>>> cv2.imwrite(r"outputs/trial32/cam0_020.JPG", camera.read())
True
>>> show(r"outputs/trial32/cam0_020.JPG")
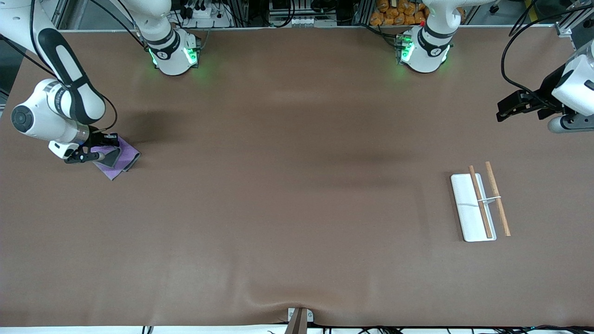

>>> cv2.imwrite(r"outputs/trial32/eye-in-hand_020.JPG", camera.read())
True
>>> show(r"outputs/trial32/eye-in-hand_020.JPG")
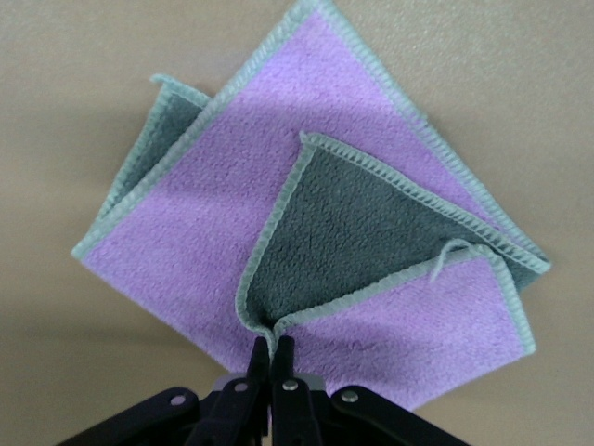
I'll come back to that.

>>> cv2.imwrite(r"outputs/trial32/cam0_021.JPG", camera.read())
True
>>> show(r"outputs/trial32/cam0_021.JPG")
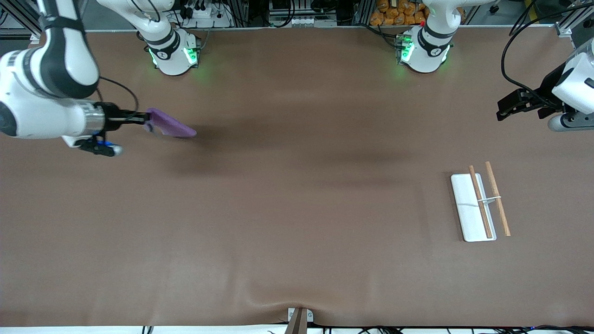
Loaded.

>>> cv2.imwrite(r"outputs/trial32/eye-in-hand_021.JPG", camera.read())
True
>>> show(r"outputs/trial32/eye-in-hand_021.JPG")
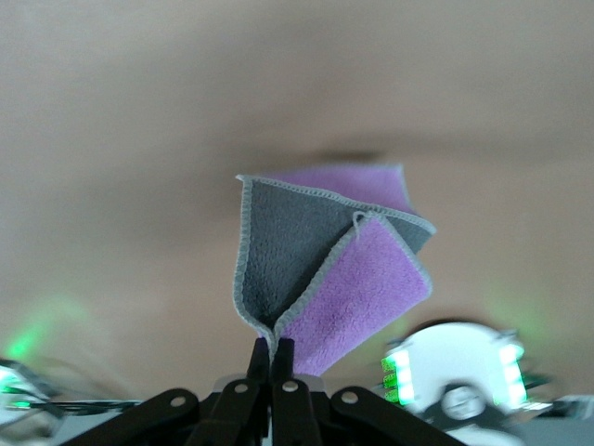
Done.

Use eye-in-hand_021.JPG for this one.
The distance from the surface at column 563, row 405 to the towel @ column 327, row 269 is 0.709 metres.
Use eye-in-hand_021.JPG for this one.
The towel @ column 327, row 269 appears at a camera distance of 0.177 metres.
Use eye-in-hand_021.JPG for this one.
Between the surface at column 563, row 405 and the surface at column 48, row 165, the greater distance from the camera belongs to the surface at column 563, row 405.
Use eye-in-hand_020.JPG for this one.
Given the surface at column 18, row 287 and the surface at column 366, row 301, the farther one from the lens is the surface at column 18, row 287.
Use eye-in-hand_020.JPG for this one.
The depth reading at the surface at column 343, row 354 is 0.158 metres.
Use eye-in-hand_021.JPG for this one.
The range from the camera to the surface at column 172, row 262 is 0.530 metres.
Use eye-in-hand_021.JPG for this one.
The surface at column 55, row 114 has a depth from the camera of 0.398 metres.
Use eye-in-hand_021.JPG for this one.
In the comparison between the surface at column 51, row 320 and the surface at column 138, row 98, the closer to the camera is the surface at column 138, row 98.
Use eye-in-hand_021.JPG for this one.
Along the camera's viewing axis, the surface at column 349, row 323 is 0.180 metres out.
